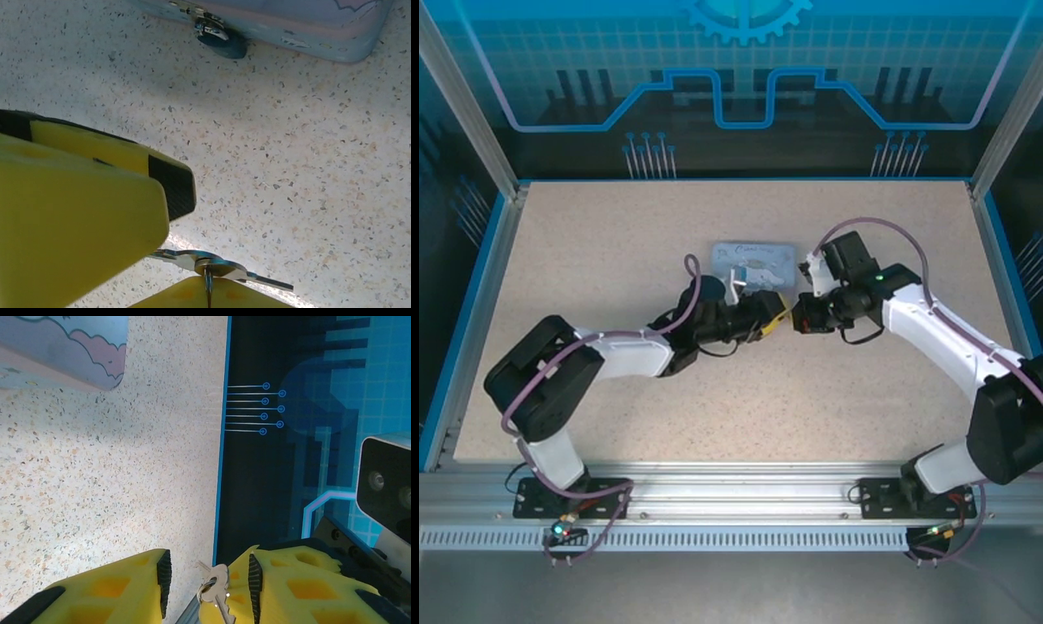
Question: closer one? the padlock @ (219,37) / the pale blue tin @ (303,10)
(a) the padlock (b) the pale blue tin
Answer: b

Question: Pixel (28,54) closer than pixel (210,25)?
(a) No (b) Yes
Answer: a

Question: If you measured from the camera, would pixel (357,228) or pixel (210,212) be closer?
(a) pixel (210,212) (b) pixel (357,228)
Answer: b

Question: i need the depth for pixel (239,238)
(a) 421 millimetres (b) 222 millimetres
Answer: b

Question: Depth of pixel (359,293) from the viewer?
(a) 411 millimetres (b) 278 millimetres (c) 188 millimetres (d) 607 millimetres
Answer: c

Question: Work out how far pixel (100,280) is from the camera's viewpoint.
(a) 131 millimetres (b) 62 millimetres
Answer: b

Question: How far off is the padlock @ (219,37) from the pale blue tin @ (303,10)?
(a) 46 millimetres (b) 69 millimetres
Answer: b

Question: Checking: how far is pixel (210,212) from pixel (357,228)?
(a) 98 millimetres (b) 50 millimetres
Answer: a

